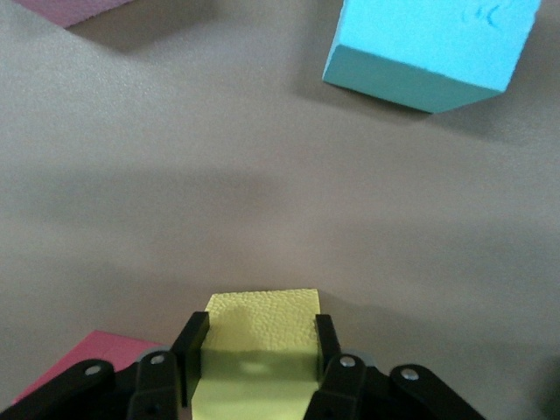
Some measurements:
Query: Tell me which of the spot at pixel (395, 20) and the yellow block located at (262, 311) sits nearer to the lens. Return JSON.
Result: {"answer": "spot at pixel (395, 20)"}
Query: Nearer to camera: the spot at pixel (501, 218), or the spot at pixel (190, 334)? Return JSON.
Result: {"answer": "spot at pixel (190, 334)"}
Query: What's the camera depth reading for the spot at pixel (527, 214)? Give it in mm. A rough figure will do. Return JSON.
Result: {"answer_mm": 181}
